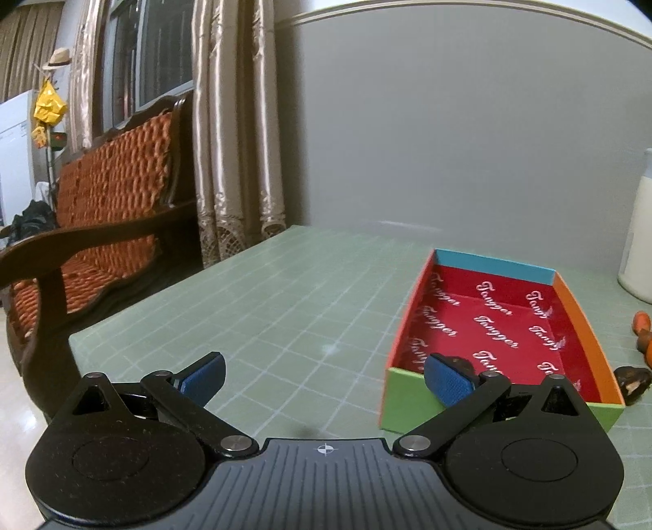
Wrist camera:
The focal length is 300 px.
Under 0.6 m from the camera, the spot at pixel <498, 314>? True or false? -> True.
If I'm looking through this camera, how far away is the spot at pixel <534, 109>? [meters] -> 0.404 m.
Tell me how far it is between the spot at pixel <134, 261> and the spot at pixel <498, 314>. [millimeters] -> 915 mm.
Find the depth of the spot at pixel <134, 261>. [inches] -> 31.1 in.
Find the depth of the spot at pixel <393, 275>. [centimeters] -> 42.4 cm.
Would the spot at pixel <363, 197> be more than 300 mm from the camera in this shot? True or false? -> True.
